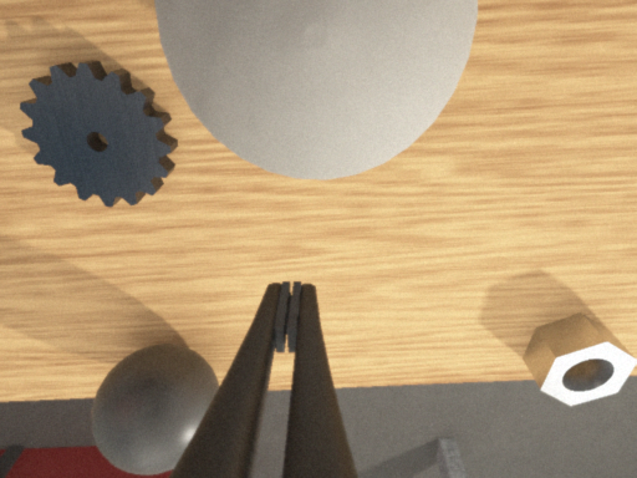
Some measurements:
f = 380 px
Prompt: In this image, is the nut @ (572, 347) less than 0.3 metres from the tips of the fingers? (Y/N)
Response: Y.

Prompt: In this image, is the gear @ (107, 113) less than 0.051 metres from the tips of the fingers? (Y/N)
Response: N.

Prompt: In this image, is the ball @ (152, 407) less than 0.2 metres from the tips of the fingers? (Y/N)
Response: Y.

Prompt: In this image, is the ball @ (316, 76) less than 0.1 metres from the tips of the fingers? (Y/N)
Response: Y.

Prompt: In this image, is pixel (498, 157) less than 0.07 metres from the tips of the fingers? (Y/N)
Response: N.

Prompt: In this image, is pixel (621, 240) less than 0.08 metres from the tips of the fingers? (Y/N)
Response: N.

